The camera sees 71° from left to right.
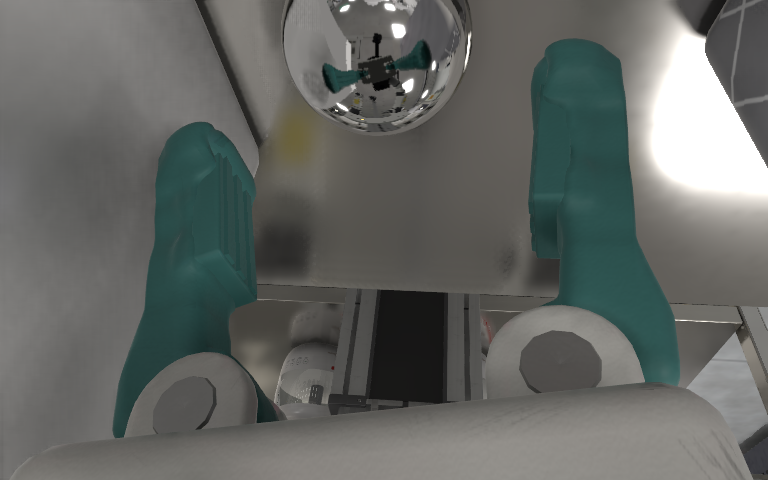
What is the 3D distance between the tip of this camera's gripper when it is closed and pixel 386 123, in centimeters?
1.5

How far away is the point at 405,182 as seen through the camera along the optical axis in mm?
215

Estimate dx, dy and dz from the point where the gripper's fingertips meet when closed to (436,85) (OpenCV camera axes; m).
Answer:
(0.013, -0.012, 0.009)

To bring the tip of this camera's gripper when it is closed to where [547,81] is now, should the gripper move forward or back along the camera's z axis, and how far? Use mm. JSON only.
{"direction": "back", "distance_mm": 21}

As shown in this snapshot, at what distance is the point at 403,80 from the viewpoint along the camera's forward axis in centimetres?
12.4

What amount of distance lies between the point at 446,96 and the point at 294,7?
0.042m

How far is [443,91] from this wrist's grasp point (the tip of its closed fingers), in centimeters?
2.3

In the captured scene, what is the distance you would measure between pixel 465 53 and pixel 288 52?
43 mm

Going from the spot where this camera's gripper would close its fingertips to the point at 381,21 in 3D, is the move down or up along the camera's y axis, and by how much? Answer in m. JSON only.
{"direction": "up", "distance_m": 0.022}

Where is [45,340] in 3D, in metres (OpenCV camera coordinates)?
(-0.062, 0.018, 0.099)

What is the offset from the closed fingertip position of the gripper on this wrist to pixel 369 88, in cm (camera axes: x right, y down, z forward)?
(-0.3, -1.0, 0.4)

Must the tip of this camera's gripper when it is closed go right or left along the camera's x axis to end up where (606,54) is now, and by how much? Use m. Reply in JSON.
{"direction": "right", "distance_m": 0.042}

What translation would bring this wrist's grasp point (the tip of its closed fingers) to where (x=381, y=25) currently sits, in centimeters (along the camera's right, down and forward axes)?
(0.0, -2.1, -0.2)

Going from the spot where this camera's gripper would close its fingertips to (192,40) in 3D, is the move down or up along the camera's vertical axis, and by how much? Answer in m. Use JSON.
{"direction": "up", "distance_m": 0.032}

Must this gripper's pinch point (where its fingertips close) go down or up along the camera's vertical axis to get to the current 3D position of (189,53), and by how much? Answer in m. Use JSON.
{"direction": "up", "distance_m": 0.028}

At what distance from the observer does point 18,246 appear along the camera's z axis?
9.4 centimetres

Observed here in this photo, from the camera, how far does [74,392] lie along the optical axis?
10.6cm

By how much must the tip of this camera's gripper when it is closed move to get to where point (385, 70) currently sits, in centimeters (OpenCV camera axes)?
(0.1, -1.3, 0.2)

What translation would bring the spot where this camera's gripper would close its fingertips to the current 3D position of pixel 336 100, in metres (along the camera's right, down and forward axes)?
(-0.011, -0.008, 0.009)

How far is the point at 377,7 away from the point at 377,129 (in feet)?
0.099
